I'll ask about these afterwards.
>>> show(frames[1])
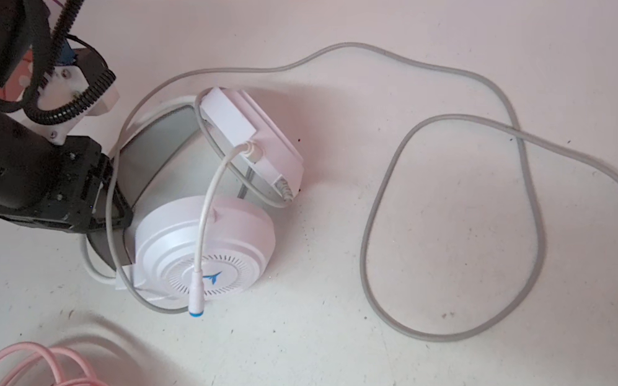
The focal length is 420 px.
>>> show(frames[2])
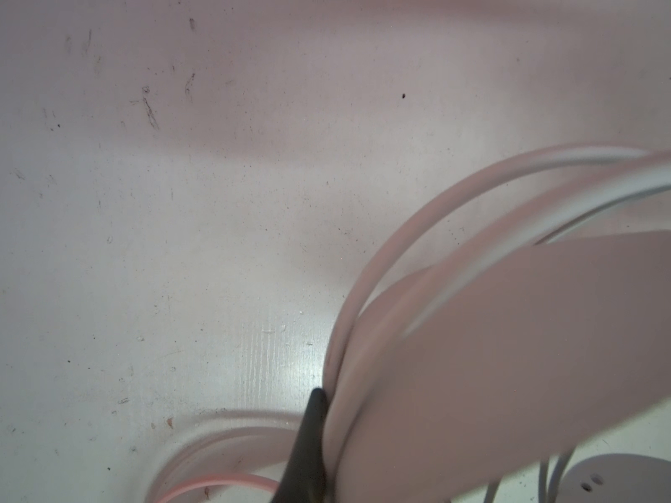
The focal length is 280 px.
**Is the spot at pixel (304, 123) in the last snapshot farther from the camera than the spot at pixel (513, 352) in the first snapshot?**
No.

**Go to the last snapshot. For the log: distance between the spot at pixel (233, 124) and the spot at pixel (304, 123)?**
0.043m.

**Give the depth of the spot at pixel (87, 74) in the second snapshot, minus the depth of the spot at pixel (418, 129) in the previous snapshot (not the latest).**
-0.198m.

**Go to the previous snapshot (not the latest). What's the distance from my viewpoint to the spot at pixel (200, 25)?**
0.535m.

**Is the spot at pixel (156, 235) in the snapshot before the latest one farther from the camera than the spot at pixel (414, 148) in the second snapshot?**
Yes.

